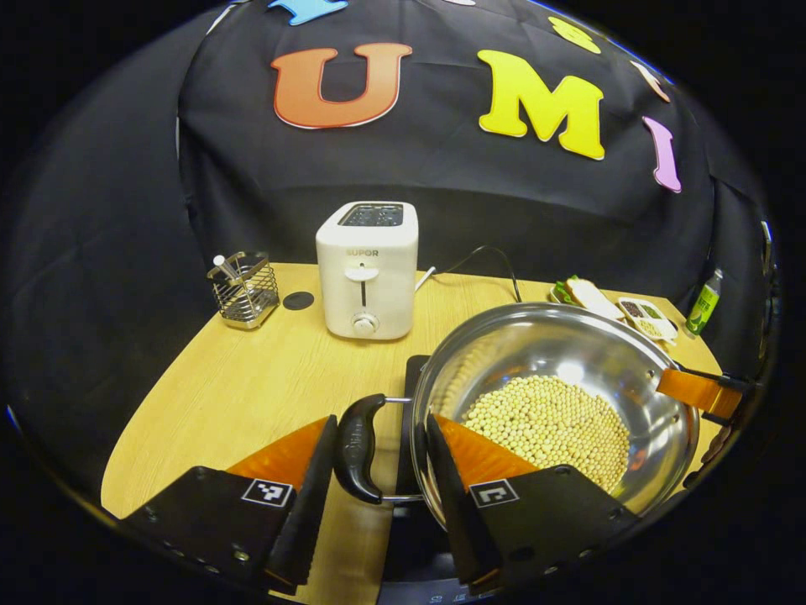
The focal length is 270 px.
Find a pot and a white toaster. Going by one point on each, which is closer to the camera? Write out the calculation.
Pot: pixel (528, 339), depth: about 21.7 cm
White toaster: pixel (368, 236), depth: about 27.6 cm
Depths: 21.7 < 27.6
Answer: pot
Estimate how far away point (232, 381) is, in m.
0.280
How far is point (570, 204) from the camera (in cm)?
47.4
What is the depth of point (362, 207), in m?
0.394
